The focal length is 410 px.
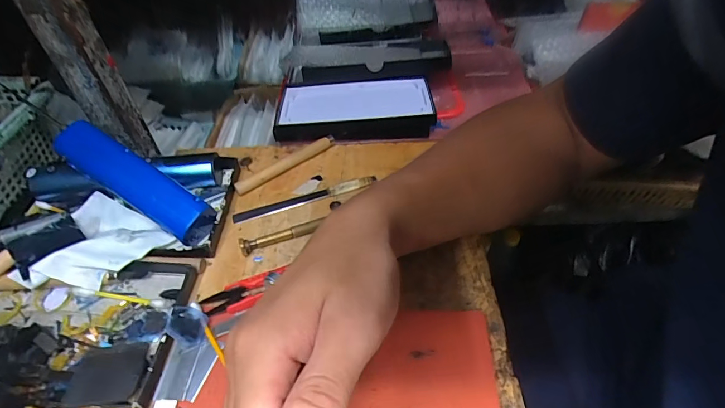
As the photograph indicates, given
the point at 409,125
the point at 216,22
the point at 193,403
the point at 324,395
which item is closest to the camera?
the point at 324,395

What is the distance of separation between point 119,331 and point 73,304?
1.76 inches

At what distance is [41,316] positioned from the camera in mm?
282

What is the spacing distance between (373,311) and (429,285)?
0.128 m

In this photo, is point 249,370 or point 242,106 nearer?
point 249,370

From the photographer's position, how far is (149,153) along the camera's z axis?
1.242 ft

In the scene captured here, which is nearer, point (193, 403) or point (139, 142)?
point (193, 403)

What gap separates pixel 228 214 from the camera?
0.345m

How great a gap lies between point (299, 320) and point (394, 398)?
103 millimetres

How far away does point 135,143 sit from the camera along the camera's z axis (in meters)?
0.364

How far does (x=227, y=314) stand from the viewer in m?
0.278

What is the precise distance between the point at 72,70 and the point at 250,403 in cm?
29.1

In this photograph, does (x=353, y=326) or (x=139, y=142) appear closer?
(x=353, y=326)

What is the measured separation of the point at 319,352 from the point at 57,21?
295 millimetres

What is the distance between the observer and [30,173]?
0.336m

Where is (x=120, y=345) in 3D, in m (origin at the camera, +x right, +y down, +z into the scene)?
(-0.157, 0.092, 0.264)

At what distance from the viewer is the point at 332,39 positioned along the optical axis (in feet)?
1.839

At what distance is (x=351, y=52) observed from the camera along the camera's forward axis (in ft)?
1.699

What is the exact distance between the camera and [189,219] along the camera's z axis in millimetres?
302

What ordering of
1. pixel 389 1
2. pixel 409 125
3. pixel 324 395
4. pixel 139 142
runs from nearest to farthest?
1. pixel 324 395
2. pixel 139 142
3. pixel 409 125
4. pixel 389 1

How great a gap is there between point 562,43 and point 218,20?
571mm

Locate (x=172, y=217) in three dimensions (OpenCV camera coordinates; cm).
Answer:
(-14.0, 1.0, 30.0)

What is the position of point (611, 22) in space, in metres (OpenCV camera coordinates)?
(0.312, -0.227, 0.509)
